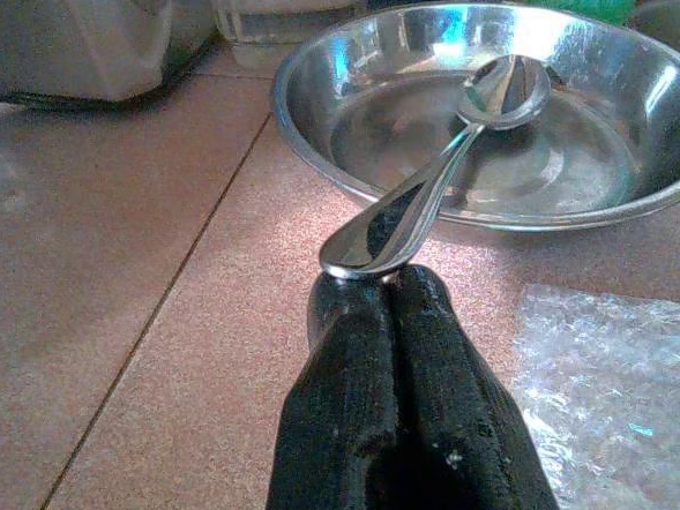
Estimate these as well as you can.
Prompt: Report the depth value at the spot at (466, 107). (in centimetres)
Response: approximately 20.7 centimetres

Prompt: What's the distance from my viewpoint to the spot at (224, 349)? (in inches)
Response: approximately 5.6 inches

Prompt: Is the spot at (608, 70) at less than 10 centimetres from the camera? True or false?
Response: false

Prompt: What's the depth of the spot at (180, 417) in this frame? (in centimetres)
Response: approximately 12.8 centimetres

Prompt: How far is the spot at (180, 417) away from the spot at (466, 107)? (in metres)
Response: approximately 0.169 metres

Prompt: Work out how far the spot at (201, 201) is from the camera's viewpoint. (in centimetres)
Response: approximately 18.9 centimetres

